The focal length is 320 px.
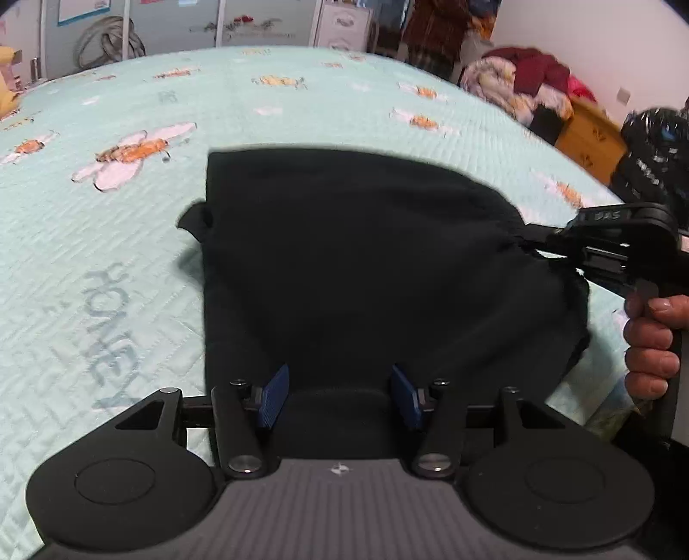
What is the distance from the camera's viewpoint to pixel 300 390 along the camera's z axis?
0.493 feet

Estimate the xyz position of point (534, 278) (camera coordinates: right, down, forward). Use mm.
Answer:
(144, -10, 204)

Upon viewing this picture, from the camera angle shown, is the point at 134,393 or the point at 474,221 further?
the point at 474,221

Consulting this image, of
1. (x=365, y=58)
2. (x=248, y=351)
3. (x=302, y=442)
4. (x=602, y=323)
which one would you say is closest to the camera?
(x=302, y=442)

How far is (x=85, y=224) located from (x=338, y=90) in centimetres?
61.6

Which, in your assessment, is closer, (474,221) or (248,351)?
(248,351)

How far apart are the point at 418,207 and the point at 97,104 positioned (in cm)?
73.8

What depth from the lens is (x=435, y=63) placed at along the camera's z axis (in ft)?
5.16

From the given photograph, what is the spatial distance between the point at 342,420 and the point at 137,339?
5.22 inches

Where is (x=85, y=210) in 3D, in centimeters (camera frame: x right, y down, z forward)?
(-25.5, -8.1, 23.6)

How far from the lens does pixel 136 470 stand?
1.95 inches

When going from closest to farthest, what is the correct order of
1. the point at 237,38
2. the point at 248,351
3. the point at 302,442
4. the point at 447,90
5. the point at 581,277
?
1. the point at 302,442
2. the point at 248,351
3. the point at 581,277
4. the point at 447,90
5. the point at 237,38

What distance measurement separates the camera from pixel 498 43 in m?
1.69

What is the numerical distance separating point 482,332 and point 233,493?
16.6 cm

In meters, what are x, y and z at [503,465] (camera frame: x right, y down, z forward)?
(0.035, 0.037, 0.054)

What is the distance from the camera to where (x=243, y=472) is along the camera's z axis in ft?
0.19

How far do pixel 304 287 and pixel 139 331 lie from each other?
0.11m

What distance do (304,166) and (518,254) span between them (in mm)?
177

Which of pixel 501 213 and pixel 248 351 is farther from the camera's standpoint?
pixel 501 213

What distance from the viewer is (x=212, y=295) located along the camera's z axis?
0.18m

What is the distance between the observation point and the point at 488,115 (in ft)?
2.62

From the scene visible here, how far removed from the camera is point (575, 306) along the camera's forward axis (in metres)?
0.20

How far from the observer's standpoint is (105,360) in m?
0.15
